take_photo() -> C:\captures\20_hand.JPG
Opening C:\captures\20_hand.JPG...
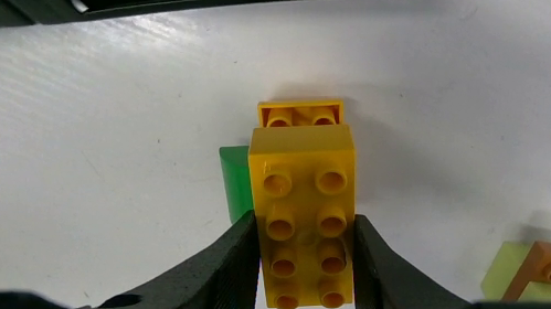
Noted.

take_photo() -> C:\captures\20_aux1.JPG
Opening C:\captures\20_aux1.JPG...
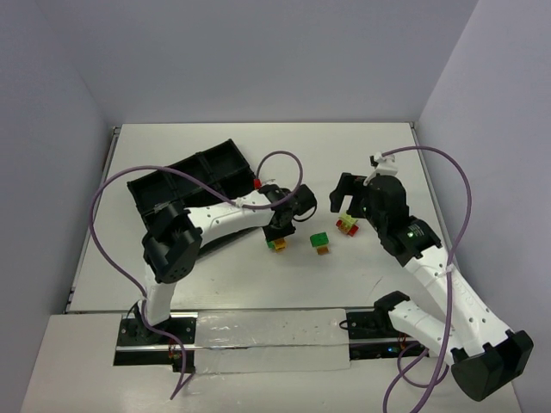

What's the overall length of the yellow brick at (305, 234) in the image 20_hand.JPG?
around 6.1cm
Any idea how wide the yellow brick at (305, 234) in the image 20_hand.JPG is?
2.9cm, roughly.
